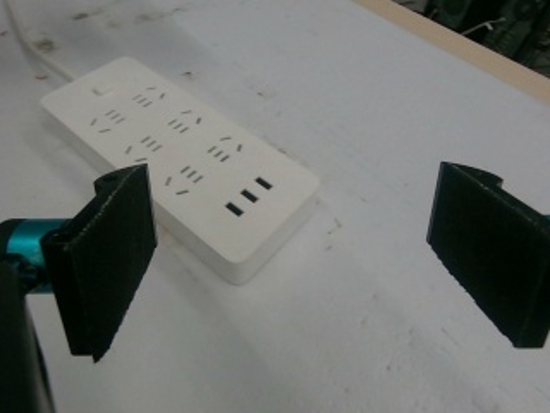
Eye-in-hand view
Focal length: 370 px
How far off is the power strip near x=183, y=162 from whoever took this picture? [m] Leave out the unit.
0.253
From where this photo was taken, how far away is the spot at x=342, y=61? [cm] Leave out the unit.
38.7
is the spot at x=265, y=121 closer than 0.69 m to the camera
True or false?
True.
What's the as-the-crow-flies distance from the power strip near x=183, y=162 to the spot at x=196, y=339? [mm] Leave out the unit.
115
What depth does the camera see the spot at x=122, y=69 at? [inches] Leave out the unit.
12.2
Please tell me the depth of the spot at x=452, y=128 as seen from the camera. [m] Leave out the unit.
0.335
